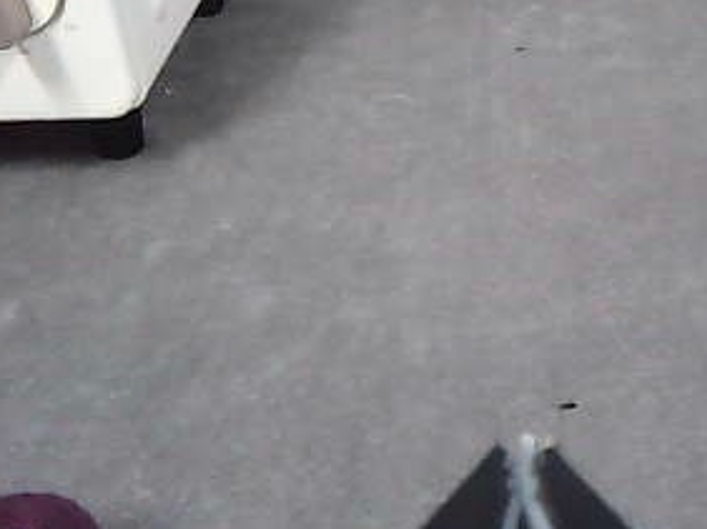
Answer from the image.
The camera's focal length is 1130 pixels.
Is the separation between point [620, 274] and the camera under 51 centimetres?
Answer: yes
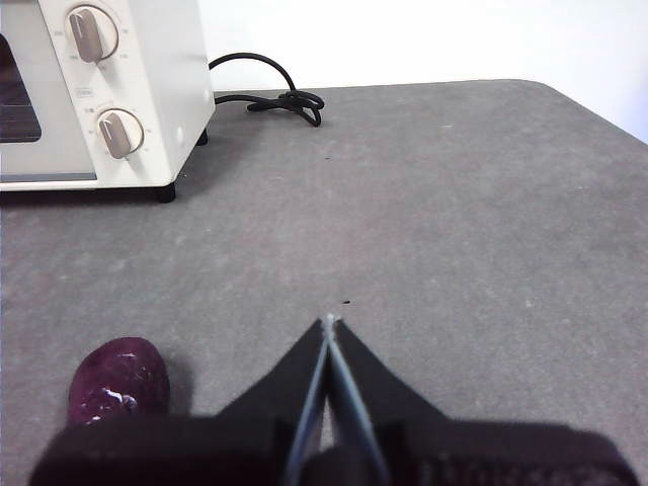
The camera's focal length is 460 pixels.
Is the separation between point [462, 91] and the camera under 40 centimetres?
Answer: no
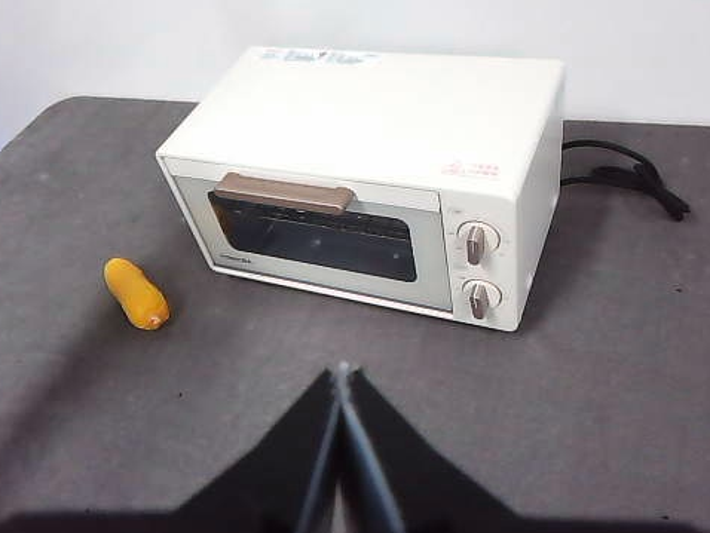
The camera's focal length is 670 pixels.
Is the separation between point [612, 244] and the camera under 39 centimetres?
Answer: no
